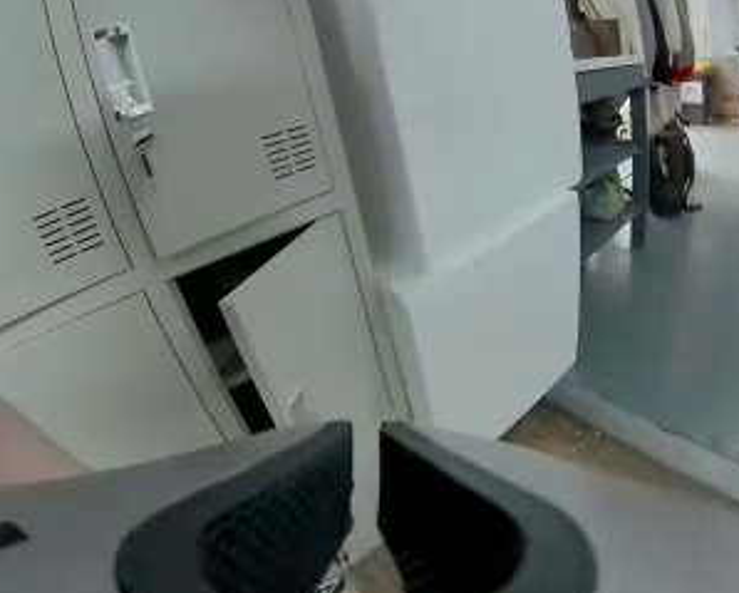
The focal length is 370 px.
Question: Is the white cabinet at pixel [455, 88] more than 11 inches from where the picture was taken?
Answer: yes

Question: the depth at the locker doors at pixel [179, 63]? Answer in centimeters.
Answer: around 35.0 centimeters

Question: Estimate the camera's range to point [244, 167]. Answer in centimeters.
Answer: around 43.4 centimeters

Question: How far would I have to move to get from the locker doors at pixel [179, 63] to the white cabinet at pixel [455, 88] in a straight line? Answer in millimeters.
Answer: around 382 millimeters

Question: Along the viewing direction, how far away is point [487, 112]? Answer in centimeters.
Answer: around 54.5 centimeters

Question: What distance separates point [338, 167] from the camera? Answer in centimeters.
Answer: around 50.6 centimeters

